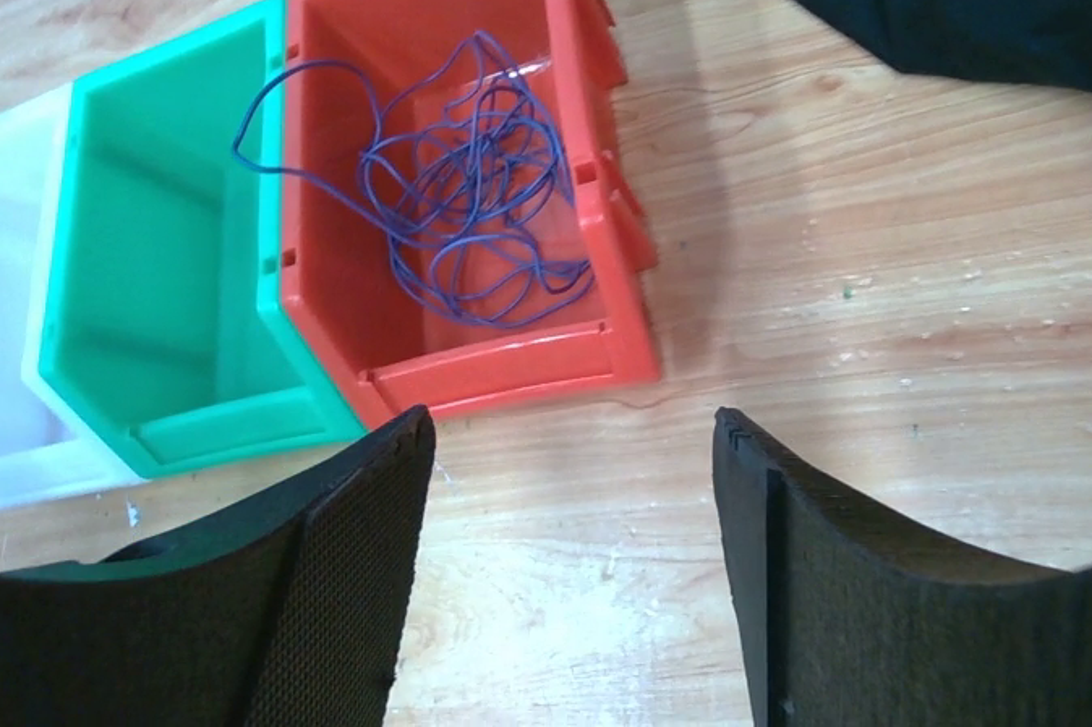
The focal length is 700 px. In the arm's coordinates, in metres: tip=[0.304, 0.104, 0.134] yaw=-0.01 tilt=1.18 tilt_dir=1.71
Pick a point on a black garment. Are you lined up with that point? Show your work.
Black garment: at (984, 15)
Going straight down, the gripper lands at: (696, 477)
Error right in the image ≈ 0.110 m
Error up in the image ≈ 0.141 m
Image right, in the arm's axes = (cos(yaw), sin(yaw)) = (cos(-0.01), sin(-0.01)) = (1.000, -0.010)
Image up, in the arm's axes = (-sin(yaw), cos(yaw)) = (0.010, 1.000)
Move = error right · image right + error up · image up = 0.110 · (1.000, -0.010) + 0.141 · (0.010, 1.000) = (0.111, 0.140) m
New position = tip + move = (0.304, 0.104) + (0.111, 0.140) = (0.415, 0.244) m
Distance to move = √(0.111² + 0.140²) = 0.179 m
Lined up (within 0.02 m)? 0.179 ≥ 0.02, so no
